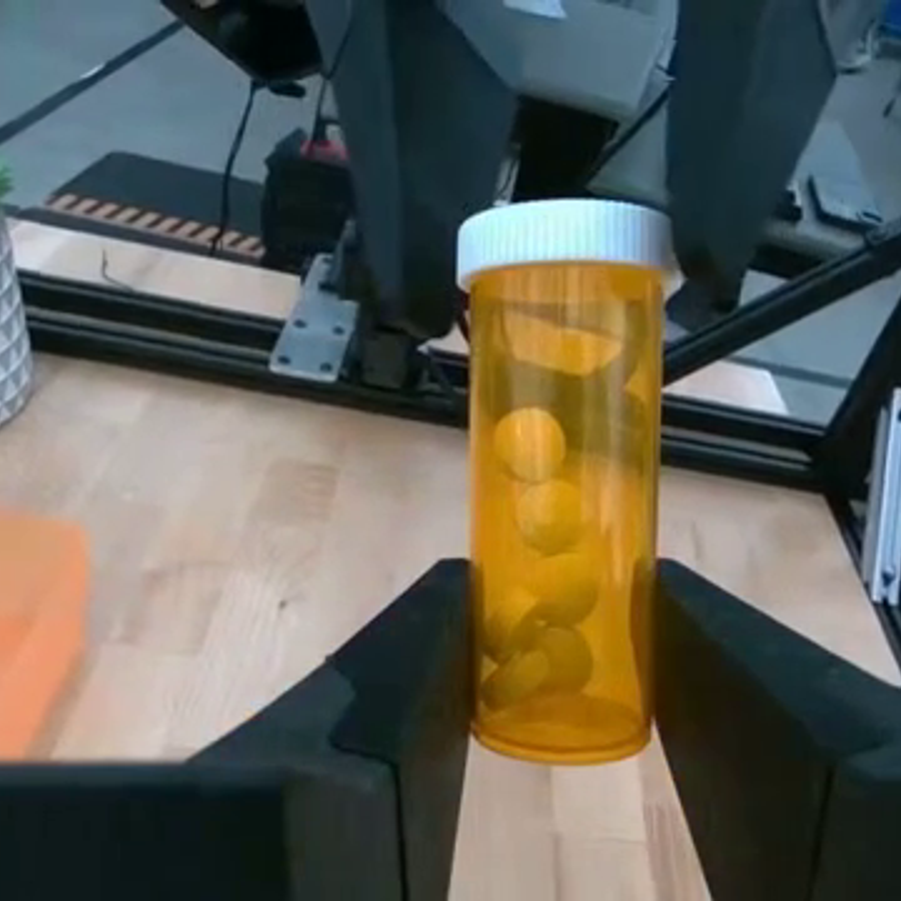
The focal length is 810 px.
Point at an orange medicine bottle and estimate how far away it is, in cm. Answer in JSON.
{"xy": [561, 259], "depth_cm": 8.8}
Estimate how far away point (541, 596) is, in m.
0.091
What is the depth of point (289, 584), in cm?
46.5
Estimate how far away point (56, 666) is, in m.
0.380
